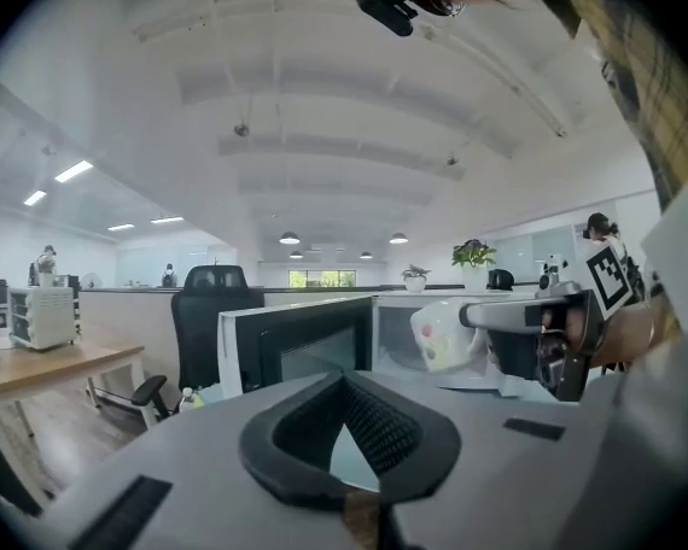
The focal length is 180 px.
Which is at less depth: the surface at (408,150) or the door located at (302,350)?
door located at (302,350)
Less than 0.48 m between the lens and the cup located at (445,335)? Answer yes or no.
yes
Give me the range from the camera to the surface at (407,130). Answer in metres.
2.62
